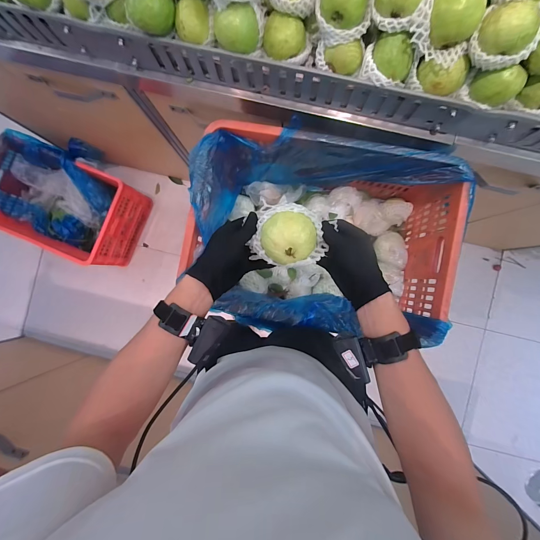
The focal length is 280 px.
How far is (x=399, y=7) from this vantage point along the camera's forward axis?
436mm

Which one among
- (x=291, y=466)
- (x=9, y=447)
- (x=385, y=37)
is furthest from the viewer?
(x=9, y=447)

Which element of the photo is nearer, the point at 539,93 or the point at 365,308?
the point at 365,308

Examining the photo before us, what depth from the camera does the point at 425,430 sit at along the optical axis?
331 millimetres

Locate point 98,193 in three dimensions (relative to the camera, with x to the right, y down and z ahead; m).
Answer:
(-0.802, -0.358, 1.300)

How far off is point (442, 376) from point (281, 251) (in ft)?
4.682

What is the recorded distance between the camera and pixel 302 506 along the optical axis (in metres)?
0.216

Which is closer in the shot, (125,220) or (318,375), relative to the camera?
(318,375)

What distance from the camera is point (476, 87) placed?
1.668 ft

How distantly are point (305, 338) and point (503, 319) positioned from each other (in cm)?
134.3

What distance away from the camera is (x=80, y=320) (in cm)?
160.9

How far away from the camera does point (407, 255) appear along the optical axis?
79.2 centimetres

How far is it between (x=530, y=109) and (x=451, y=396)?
1.315 m

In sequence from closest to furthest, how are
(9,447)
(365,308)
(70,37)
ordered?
1. (365,308)
2. (70,37)
3. (9,447)

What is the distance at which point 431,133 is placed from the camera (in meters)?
0.632

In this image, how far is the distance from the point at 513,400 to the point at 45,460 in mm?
1761

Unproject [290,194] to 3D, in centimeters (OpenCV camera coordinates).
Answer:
(6.0, -21.8, 79.3)

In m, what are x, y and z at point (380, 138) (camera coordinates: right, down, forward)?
(0.297, -0.353, 0.739)

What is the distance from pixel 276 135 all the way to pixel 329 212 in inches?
11.16

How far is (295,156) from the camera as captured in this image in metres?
0.688

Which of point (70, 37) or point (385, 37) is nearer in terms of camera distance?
point (385, 37)

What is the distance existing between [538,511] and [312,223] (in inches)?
68.03

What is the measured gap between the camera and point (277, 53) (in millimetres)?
520
